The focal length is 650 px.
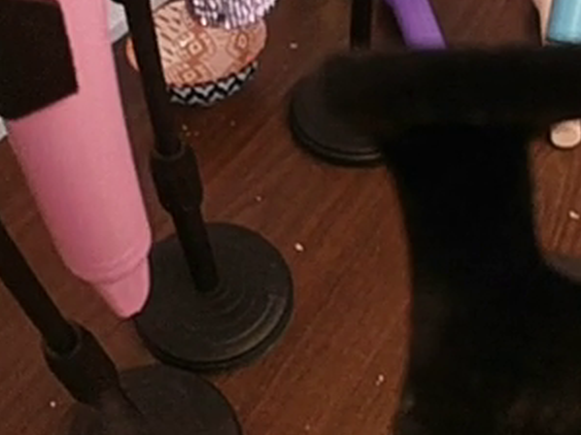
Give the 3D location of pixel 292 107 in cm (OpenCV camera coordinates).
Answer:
(0.1, -8.9, 52.8)

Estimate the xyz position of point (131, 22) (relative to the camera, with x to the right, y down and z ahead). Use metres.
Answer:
(-0.066, -0.076, 0.251)

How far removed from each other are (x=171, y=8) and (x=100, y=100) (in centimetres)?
43.6

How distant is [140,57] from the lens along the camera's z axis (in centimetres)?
26.6

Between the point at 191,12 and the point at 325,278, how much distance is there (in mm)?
244

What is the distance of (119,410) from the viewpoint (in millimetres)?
305

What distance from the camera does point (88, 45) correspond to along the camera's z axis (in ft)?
0.462

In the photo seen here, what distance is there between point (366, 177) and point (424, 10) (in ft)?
0.607

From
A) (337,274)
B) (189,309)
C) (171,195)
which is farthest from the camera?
(337,274)

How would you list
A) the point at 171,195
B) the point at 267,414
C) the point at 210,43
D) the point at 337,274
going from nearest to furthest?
the point at 171,195 < the point at 267,414 < the point at 337,274 < the point at 210,43

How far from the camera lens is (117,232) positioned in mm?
194

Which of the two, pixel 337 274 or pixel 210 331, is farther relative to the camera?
pixel 337 274

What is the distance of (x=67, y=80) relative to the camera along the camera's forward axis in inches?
5.45

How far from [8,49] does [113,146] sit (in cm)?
4.9

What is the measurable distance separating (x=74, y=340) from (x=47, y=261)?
0.754ft

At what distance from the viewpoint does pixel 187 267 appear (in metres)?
0.433

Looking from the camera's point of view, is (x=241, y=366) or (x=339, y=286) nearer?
(x=241, y=366)

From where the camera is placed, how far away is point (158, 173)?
323mm

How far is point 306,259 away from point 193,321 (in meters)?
0.093

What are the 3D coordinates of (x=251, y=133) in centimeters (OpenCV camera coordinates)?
(-3.2, -6.8, 53.1)

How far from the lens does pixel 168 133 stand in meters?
0.306

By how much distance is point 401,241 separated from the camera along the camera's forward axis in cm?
46.1

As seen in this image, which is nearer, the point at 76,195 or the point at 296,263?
the point at 76,195
